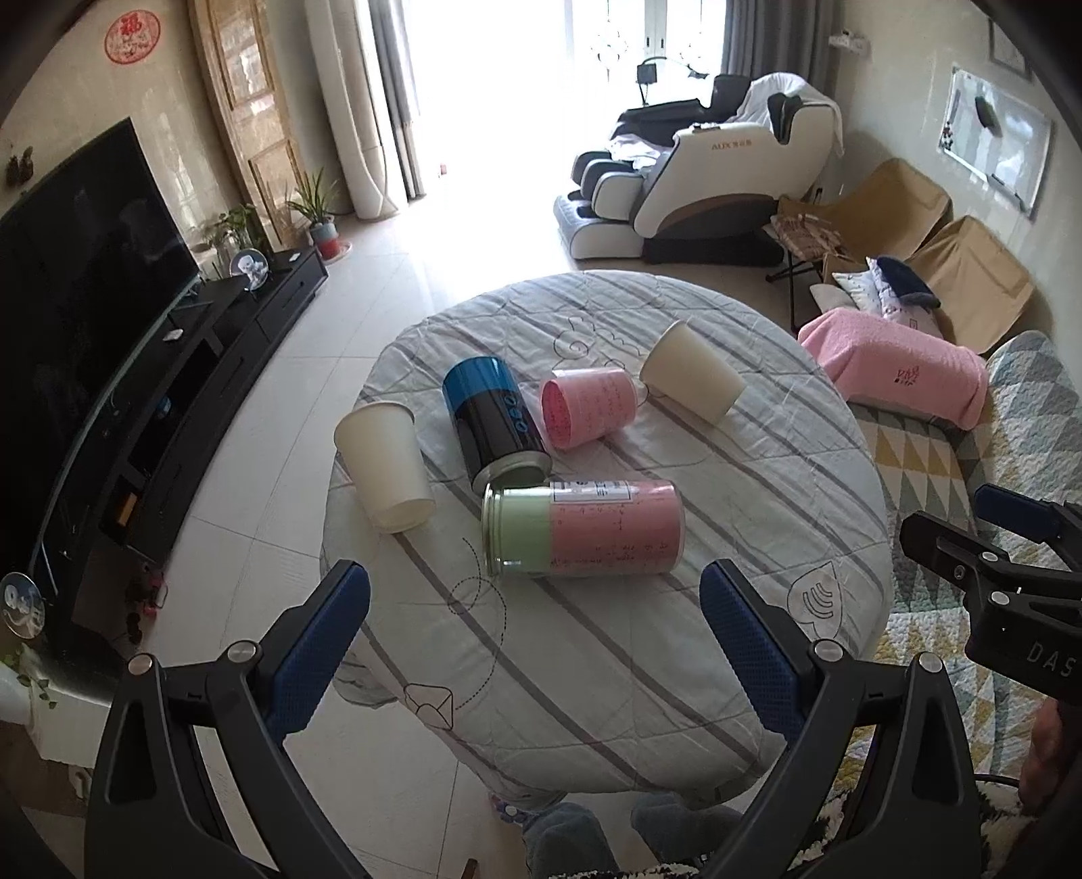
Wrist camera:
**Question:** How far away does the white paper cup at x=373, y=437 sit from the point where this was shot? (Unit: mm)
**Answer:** 305 mm

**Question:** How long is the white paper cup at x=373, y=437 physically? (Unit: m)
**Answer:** 0.104 m

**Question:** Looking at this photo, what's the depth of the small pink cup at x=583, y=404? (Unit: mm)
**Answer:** 328 mm

